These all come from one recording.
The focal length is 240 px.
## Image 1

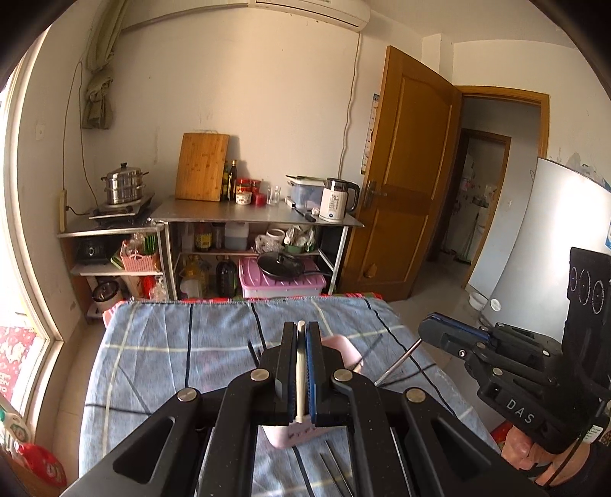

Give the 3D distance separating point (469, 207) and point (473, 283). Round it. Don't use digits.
one hundred thirty-eight centimetres
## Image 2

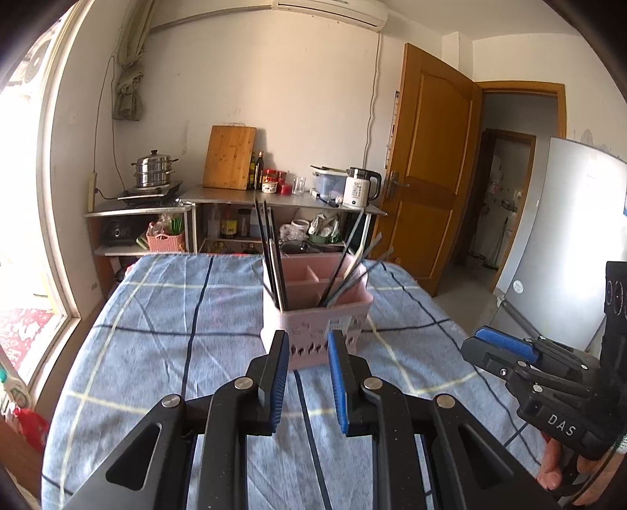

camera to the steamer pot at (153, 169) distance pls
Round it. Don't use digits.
one hundred eight centimetres
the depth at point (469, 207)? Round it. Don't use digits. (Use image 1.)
two hundred ninety-four centimetres
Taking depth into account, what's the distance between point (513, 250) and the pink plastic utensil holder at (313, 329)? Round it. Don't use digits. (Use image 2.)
two hundred ninety-two centimetres
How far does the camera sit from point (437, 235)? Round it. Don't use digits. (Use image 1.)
two hundred ninety-four centimetres
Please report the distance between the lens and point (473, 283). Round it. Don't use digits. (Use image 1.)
two hundred thirty-seven centimetres
